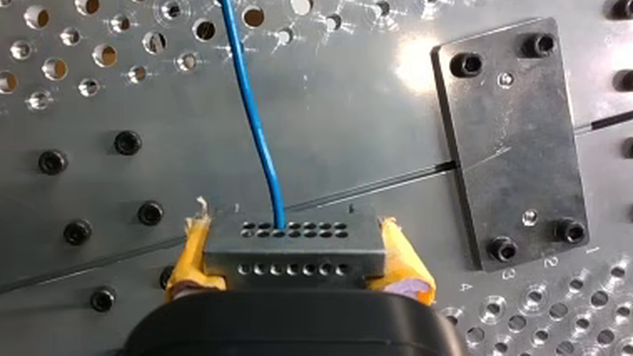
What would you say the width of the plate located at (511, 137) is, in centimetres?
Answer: 5.1 centimetres.
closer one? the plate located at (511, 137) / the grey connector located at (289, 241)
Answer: The grey connector.
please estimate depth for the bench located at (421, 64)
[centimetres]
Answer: 20.7 centimetres.
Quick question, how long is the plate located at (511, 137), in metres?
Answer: 0.100 metres.
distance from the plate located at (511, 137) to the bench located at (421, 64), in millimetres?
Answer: 49 millimetres.
